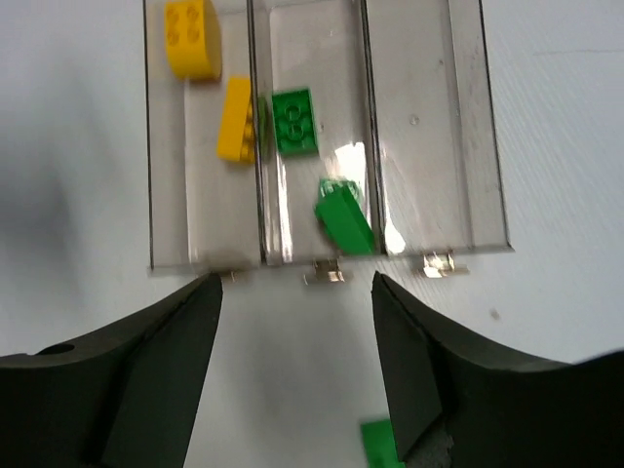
If this photo were mirrored horizontally, which would appear on the left, the green brick at (293,114) or the yellow brick at (191,21)? the green brick
To line the green brick at (293,114) up vertically with the yellow brick at (191,21) in the picture, must the green brick at (293,114) slide to the left? yes
Trimming the image from the top edge downward, which of the green brick at (293,114) or the yellow brick at (191,21) stays visible longer? the green brick
